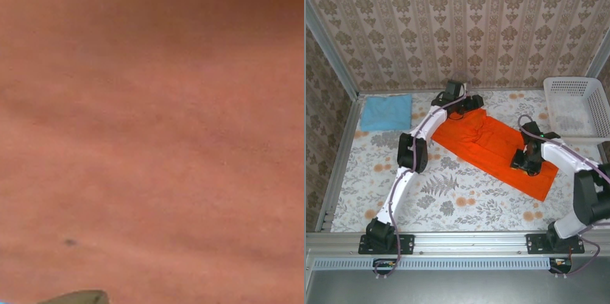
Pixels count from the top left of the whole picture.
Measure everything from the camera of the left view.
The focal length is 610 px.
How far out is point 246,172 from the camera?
0.134 meters

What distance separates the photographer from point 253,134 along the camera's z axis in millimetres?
129

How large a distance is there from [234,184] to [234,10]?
0.040m

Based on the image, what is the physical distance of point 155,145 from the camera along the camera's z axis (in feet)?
0.453

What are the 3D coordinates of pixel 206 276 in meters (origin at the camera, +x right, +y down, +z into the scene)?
(0.014, 0.030, 0.152)

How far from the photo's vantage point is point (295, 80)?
120mm

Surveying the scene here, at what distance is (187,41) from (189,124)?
1.9cm

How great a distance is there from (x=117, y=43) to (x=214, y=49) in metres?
0.021

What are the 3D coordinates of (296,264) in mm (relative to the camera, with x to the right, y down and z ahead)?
(34, 26, 142)

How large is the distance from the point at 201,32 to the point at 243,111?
0.063 ft

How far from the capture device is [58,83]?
13.8 centimetres

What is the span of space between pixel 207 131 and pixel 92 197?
0.035 meters

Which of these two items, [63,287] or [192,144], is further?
[63,287]

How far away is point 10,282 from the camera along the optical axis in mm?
173

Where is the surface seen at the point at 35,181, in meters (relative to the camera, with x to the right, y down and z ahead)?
(-0.028, 0.007, 0.153)

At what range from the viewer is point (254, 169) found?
0.436ft

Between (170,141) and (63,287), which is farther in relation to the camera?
(63,287)

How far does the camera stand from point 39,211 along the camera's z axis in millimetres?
158

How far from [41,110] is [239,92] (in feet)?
0.153

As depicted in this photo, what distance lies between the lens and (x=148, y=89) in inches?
5.19

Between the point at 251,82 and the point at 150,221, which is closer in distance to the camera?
the point at 251,82
